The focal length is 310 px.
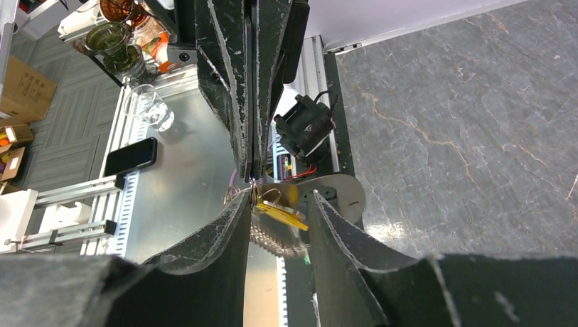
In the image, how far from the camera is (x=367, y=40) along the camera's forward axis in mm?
692

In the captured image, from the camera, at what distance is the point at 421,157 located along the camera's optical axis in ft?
1.762

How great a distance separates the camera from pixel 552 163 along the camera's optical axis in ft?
1.550

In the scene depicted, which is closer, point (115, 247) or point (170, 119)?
point (115, 247)

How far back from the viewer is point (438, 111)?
0.563 m

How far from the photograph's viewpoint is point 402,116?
58.0 centimetres

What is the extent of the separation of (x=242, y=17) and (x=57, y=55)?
3.506 meters

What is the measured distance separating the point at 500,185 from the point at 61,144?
2.617m

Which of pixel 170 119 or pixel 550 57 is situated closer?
pixel 550 57

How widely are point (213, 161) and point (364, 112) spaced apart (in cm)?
33.3

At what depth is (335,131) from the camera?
612mm

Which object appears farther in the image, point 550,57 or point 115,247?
point 115,247

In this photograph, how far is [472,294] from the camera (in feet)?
0.102

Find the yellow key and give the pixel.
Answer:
[285, 216]

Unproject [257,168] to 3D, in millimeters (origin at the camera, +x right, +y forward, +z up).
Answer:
(-14, 137, -2)

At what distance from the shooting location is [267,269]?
532mm

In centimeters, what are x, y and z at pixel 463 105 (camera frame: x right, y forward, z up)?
(31.3, 55.4, 10.4)

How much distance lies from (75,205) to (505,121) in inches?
36.58
